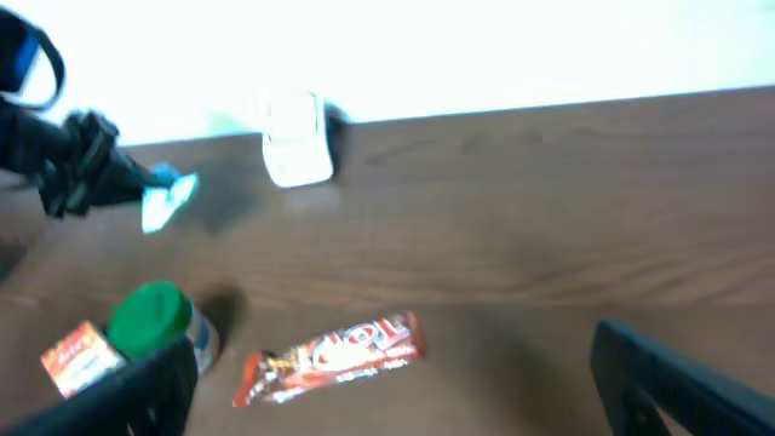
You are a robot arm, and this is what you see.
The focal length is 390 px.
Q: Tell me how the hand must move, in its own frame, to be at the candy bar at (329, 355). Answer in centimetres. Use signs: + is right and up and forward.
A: -5.0, -19.2, 20.0
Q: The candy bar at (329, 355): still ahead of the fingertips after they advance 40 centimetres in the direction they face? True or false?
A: false
